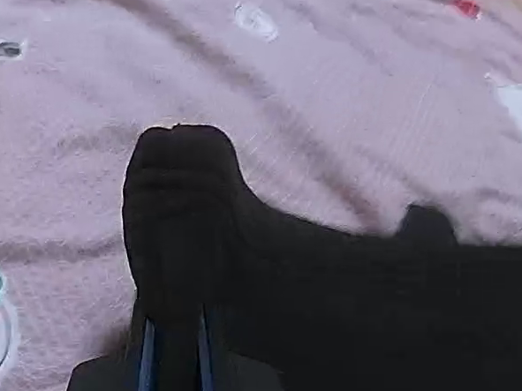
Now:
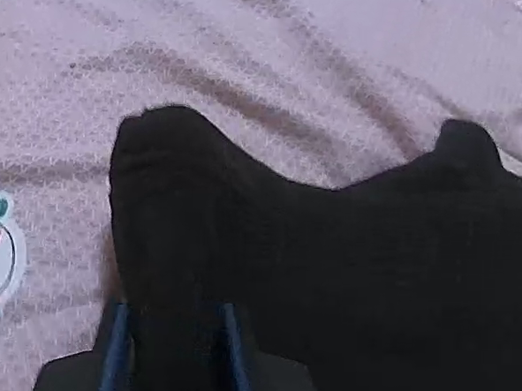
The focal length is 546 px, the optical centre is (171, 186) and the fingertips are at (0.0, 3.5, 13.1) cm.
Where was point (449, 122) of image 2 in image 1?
[413, 205]
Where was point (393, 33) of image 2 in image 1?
[363, 112]
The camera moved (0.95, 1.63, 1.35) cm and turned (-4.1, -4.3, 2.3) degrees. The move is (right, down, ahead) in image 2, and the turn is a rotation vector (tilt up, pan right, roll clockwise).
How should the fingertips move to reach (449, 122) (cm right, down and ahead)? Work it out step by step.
Same point in image 1: (413, 205)
Lens distortion: too large to triangulate
Estimated depth ≈ 22.2 cm
Right of the camera ≈ 12.5 cm
Down from the camera ≈ -2.9 cm
Offset = (right, down, depth) - fingertips = (12.5, -2.9, 22.2) - (0.0, 3.5, 13.1) = (12.5, -6.4, 9.1) cm
Would the fingertips close on that exact spot? no
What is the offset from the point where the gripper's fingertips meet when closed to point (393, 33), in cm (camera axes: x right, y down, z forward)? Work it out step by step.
Same point in image 1: (363, 112)
Lens distortion: too large to triangulate
Estimated depth ≈ 28.8 cm
Right of the camera ≈ 12.8 cm
Down from the camera ≈ -8.8 cm
Offset = (right, down, depth) - fingertips = (12.8, -8.8, 28.8) - (0.0, 3.5, 13.1) = (12.8, -12.3, 15.7) cm
Would the fingertips close on that exact spot? no
